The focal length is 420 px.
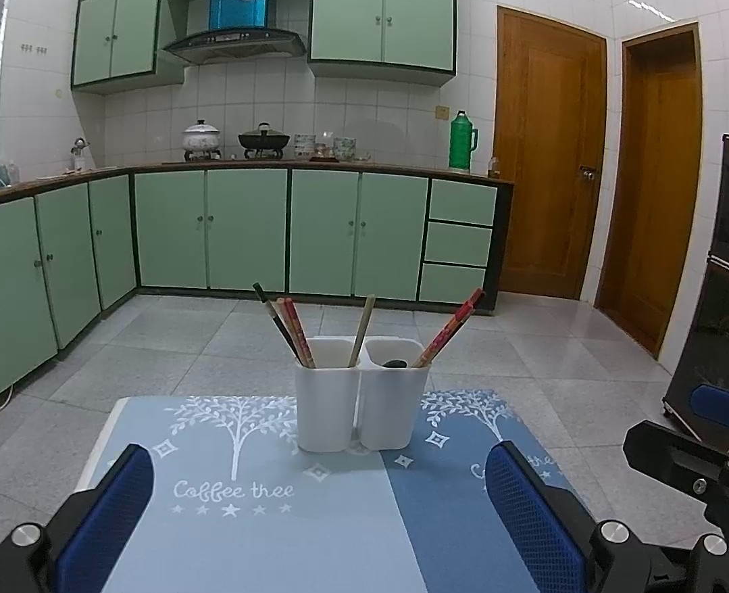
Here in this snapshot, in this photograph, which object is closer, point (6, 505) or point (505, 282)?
point (6, 505)

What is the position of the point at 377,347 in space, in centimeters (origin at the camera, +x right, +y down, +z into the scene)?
(1.6, 6.1, 49.2)

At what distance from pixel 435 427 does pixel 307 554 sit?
263mm

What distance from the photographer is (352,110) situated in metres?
2.471

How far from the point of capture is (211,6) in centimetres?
192.9

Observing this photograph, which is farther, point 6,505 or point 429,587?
point 6,505

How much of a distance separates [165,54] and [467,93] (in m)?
1.911

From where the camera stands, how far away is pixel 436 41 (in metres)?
1.923

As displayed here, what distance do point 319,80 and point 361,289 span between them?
137.5 centimetres

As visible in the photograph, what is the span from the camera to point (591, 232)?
2762 mm

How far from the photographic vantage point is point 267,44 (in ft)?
6.501

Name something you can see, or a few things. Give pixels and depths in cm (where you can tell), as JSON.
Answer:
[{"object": "white utensil holder", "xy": [348, 398], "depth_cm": 44.5}, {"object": "glossy wall tiles", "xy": [650, 6]}]

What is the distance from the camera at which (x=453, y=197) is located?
212.7 centimetres

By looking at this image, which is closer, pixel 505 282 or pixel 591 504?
pixel 591 504

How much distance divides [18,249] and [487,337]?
2.194 meters

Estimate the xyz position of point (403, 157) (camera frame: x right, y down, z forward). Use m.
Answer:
(0.261, -0.901, 2.579)

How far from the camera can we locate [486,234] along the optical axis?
219.5 cm

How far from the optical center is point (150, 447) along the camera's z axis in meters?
0.428
